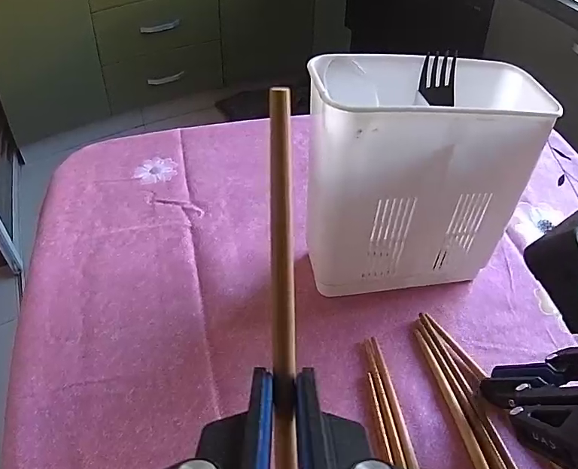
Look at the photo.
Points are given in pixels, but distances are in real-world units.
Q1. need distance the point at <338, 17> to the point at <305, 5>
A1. 18.7 centimetres.

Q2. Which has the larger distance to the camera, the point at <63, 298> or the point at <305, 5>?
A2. The point at <305, 5>.

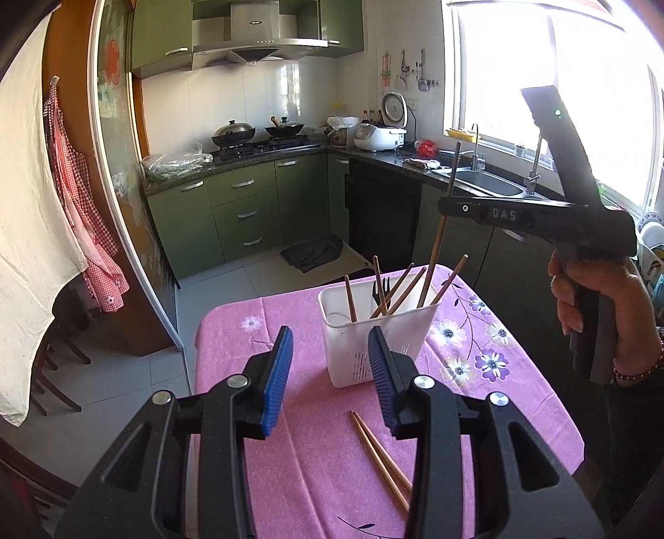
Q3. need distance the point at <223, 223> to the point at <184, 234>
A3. 27.7 centimetres.

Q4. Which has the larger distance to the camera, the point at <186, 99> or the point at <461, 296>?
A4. The point at <186, 99>.

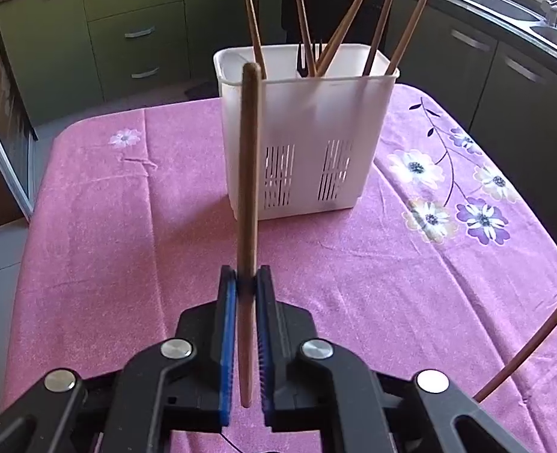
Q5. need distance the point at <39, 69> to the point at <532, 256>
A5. 183.9 centimetres.

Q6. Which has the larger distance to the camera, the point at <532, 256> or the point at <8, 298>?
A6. The point at <8, 298>.

